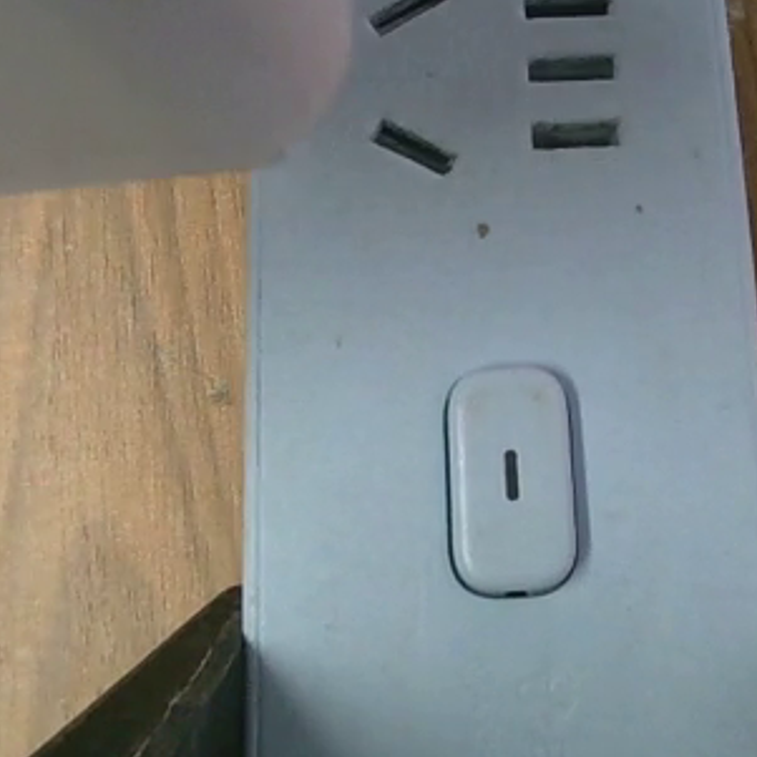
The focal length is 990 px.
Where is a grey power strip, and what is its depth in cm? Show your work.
Pixel: (521, 677)
Opposite edges: (252, 299), (753, 299)
Span in the image = 753 - 252 = 501 px
True span ≈ 4.3 cm
Depth = focal length × true span / span in the image = 990 × 4.3 / 501 = 8.5 cm
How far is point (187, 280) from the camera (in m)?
0.113
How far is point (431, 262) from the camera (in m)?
0.085
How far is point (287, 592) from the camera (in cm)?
7.9
